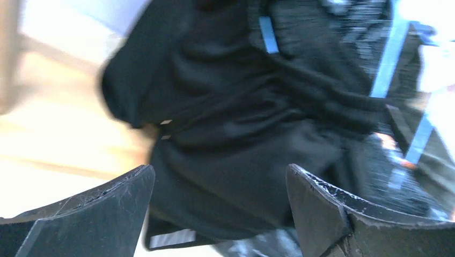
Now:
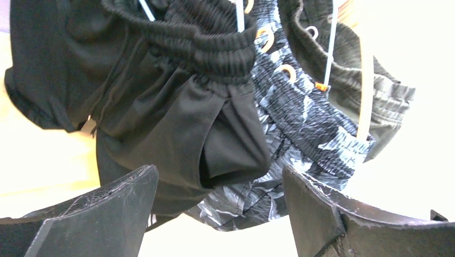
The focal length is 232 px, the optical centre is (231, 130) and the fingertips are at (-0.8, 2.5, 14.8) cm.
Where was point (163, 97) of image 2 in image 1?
[265, 128]
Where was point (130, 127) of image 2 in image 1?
[211, 144]
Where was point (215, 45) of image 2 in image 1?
[354, 102]
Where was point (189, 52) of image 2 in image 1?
[317, 100]
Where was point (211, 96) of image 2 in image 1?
[325, 143]
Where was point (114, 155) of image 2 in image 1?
[173, 161]
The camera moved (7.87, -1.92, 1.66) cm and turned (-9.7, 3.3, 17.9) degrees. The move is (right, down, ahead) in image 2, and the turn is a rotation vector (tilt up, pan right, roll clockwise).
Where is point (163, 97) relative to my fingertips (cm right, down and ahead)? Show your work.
Match in image 1: (265, 128)
Lens distortion: small
With the camera's turn undone = (265, 128) rotated by (9.7, -3.3, -17.9) degrees = (244, 81)
Disparity in x = 244 - 163 = 81 px
Pixels from centre = 244 - 231 = 13 px
Depth = (focal length * move right - pixels from centre * move ahead) / disparity = (232 * 7.87 - 13 * 1.66) / 81 = (1825.84 - 21.58) / 81 = 1804.26 / 81 = 22.3 cm
Right of the camera = (x - centre x) * depth / focal length = (163 - 231) * 22.3 / 232 = -6.5 cm
Down from the camera = (y - centre y) * depth / focal length = (97 - 130) * 22.3 / 232 = -3.2 cm
From the fingertips = (right, down, depth) - fingertips = (-6.5, -3.2, 22.3) - (-0.8, 2.5, 14.8) = (-5.7, -5.7, 7.5) cm
Between the fingers? no
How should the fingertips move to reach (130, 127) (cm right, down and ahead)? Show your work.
Match in image 1: (211, 144)
Lens distortion: small
With the camera's turn undone = (211, 144) rotated by (9.7, -3.3, -17.9) degrees = (197, 113)
Disparity in x = 197 - 130 = 67 px
Pixels from centre = 197 - 231 = -34 px
Depth = (focal length * move right - pixels from centre * move ahead) / disparity = (232 * 7.87 - (-34) * 1.66) / 67 = (1825.84 - (-56.44)) / 67 = 1882.28 / 67 = 28.1 cm
Right of the camera = (x - centre x) * depth / focal length = (130 - 231) * 28.1 / 232 = -12.2 cm
Down from the camera = (y - centre y) * depth / focal length = (127 - 130) * 28.1 / 232 = -0.4 cm
From the fingertips = (right, down, depth) - fingertips = (-12.2, -0.4, 28.1) - (-0.8, 2.5, 14.8) = (-11.4, -2.9, 13.3) cm
Between the fingers? no
